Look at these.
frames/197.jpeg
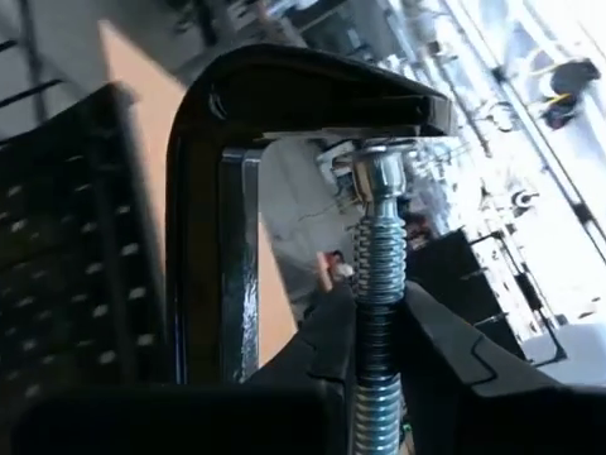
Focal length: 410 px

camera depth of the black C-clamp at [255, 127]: 0.1 m.
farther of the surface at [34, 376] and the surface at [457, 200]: The surface at [457, 200].
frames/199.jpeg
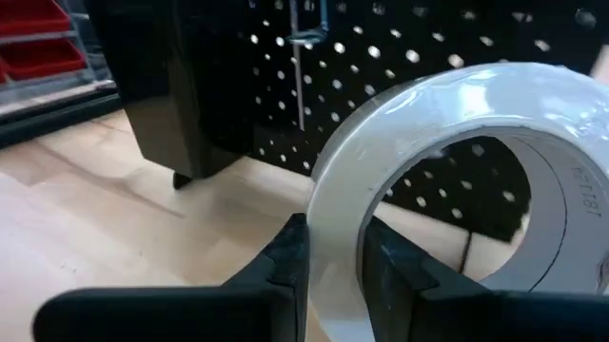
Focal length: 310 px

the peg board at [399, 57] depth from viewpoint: 0.2 m.
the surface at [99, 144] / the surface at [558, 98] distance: 0.5 m.
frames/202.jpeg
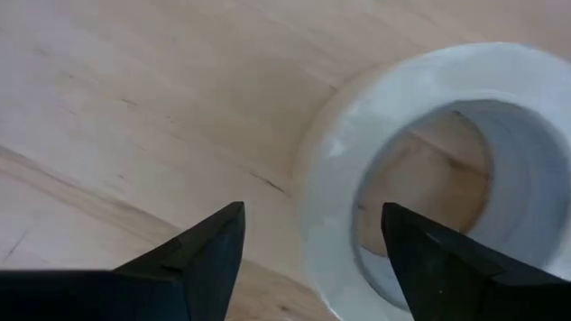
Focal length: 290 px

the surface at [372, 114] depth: 0.1 m.
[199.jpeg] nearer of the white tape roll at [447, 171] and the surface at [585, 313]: The surface at [585, 313].
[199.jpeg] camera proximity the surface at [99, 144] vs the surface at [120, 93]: The surface at [120, 93].
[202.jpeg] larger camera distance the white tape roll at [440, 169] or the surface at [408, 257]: The white tape roll at [440, 169].
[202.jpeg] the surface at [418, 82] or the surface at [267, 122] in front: The surface at [418, 82].
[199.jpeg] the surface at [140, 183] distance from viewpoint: 0.3 m.
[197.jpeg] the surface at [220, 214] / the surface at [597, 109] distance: 4.0 m.
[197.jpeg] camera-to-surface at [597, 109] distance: 3.2 m.
